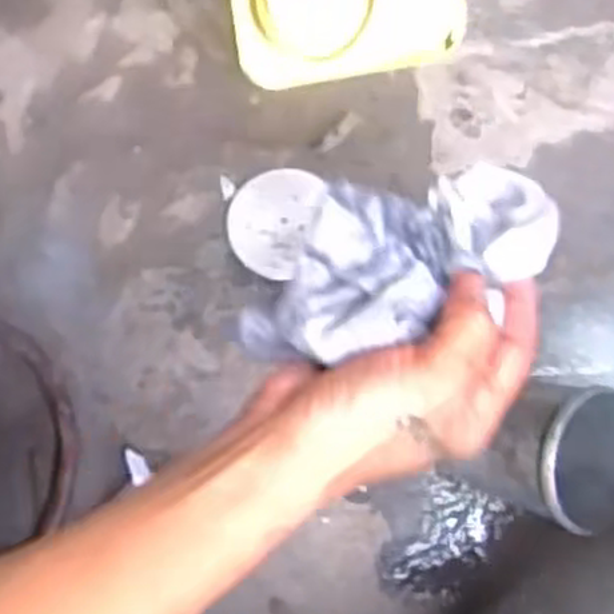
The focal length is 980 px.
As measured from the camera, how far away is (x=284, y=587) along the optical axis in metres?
0.641

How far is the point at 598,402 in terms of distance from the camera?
570mm

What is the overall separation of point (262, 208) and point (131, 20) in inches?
7.84

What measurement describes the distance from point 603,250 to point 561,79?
139 millimetres

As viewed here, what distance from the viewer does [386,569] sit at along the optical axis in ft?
2.098

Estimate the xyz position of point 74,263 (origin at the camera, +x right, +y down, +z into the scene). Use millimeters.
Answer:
(-163, -31, 687)

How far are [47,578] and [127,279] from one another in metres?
0.346

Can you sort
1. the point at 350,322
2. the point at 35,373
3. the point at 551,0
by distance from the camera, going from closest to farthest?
the point at 350,322 → the point at 35,373 → the point at 551,0

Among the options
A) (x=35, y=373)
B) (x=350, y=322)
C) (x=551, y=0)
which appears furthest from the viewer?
(x=551, y=0)

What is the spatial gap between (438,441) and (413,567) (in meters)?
0.258

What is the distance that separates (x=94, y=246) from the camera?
27.00 inches

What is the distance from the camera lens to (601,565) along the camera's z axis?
51.0cm

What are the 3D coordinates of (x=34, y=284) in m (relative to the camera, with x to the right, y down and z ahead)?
(-0.190, -0.016, 0.688)

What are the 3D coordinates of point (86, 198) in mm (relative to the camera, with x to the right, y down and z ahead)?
(-155, -77, 687)

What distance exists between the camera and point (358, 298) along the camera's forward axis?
428mm

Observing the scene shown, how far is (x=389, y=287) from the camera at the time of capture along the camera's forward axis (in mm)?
422

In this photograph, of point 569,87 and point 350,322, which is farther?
point 569,87

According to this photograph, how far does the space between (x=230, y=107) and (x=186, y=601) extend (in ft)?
1.362

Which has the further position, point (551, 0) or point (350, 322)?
point (551, 0)

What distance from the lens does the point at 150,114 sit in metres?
0.697

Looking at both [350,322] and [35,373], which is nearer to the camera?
[350,322]

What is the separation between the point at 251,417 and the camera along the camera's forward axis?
16.38 inches

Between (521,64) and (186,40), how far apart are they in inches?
10.02
